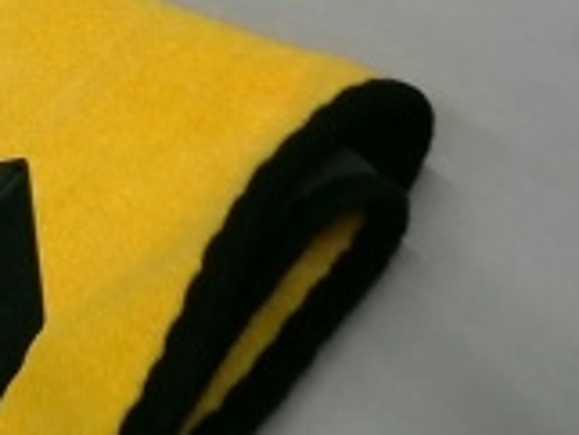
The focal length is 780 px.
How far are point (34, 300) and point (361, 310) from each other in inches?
3.82

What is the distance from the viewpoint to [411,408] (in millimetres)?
165

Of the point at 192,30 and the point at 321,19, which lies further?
the point at 321,19

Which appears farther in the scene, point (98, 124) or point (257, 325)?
point (98, 124)

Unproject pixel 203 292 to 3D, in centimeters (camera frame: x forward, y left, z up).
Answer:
(15.6, 1.7, -1.5)

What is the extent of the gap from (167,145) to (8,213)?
0.106m

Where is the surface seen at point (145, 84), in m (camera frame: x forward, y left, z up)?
(0.202, 0.037, 0.035)

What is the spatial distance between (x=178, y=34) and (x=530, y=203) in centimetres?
10.1

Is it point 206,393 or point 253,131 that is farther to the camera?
point 253,131

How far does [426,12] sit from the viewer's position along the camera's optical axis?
223 mm

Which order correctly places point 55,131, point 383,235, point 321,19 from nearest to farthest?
1. point 383,235
2. point 55,131
3. point 321,19

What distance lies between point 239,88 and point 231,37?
0.060 ft

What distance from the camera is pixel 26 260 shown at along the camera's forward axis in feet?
0.300

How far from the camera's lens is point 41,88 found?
0.690 feet

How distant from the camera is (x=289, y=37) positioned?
229mm

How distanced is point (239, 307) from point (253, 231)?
1.6 centimetres

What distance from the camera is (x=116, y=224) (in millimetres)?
181

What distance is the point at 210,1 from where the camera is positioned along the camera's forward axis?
24.4 cm

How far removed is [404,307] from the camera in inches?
6.95

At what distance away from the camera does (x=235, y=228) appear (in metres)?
0.158

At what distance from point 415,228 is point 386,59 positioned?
56 millimetres

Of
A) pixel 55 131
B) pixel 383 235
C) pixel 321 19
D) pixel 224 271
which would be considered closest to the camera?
pixel 224 271

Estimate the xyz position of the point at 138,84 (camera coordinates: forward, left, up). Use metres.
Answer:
(0.203, 0.039, 0.035)
